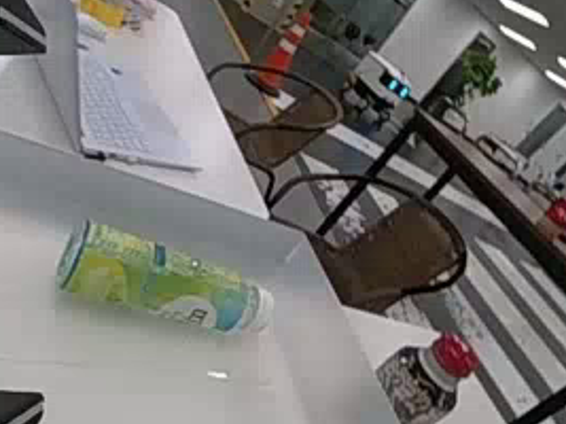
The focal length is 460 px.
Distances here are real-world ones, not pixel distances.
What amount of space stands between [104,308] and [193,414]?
105 millimetres

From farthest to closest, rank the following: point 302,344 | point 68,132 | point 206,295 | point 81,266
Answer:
point 68,132 → point 302,344 → point 206,295 → point 81,266

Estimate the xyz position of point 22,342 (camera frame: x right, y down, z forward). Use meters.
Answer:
(-0.168, 0.084, 0.286)

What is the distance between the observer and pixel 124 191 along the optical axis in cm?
38.4

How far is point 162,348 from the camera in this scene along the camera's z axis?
0.349 m

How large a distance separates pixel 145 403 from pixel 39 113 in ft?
1.967

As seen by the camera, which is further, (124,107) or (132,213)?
(124,107)

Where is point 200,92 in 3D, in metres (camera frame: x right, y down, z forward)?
(-0.220, -0.316, 1.212)

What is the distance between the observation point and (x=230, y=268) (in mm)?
474

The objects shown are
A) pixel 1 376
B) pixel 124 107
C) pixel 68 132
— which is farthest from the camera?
pixel 124 107

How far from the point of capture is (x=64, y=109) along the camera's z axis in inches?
28.37

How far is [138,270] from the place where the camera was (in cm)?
33.5

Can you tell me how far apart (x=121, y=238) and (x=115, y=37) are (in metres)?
0.968

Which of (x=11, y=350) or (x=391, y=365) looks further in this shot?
(x=391, y=365)

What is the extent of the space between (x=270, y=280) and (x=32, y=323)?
24.1 cm

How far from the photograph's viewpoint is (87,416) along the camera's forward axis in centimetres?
27.4

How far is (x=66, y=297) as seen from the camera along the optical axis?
1.093ft

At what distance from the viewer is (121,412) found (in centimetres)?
28.9

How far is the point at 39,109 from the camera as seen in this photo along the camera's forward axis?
0.740 m

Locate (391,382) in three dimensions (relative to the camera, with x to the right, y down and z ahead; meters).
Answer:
(0.092, 0.147, 0.392)

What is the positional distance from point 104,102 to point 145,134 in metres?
0.096

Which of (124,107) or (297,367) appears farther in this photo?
(124,107)

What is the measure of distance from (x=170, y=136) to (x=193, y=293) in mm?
600
